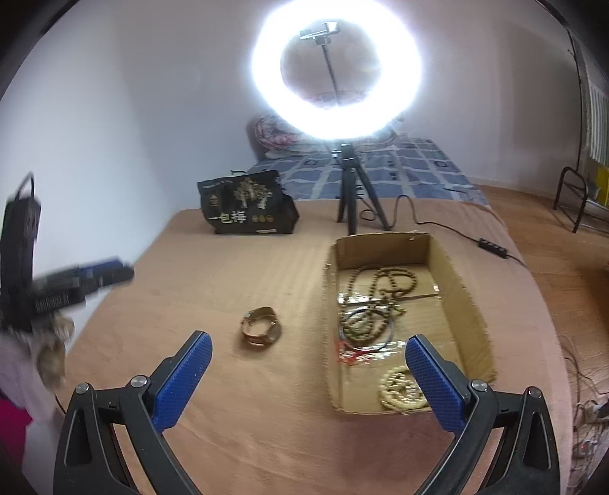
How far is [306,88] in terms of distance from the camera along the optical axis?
3.965 feet

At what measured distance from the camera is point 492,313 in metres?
0.268

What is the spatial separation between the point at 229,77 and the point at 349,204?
103.5 cm

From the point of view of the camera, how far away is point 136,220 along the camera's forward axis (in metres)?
0.565

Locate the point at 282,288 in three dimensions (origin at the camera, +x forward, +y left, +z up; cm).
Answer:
(39.1, 4.0, -4.1)

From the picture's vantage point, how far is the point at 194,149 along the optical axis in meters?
0.758

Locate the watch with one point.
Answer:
(261, 325)

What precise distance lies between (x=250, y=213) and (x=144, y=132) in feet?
1.605

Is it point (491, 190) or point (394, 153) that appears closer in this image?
point (394, 153)

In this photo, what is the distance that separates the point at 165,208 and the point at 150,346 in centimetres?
52.3

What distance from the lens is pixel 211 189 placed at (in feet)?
1.692

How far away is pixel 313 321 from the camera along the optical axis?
0.328 metres

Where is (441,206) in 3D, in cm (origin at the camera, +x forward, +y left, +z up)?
(51.1, -34.1, 14.8)

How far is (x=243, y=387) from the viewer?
261 mm

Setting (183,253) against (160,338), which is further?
(183,253)

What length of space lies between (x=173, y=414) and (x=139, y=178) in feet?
2.453

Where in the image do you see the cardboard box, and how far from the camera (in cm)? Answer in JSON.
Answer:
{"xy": [468, 304], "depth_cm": 23.2}

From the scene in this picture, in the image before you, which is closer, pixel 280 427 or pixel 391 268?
pixel 280 427

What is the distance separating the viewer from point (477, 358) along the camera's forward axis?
0.193 m
